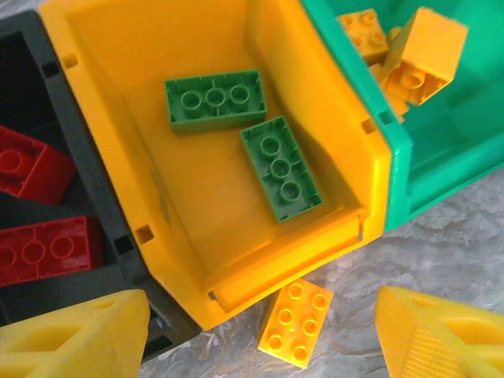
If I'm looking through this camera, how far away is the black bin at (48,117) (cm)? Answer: 20.8 cm
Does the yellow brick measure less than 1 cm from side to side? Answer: no
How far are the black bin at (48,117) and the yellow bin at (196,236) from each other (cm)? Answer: 13.0 cm
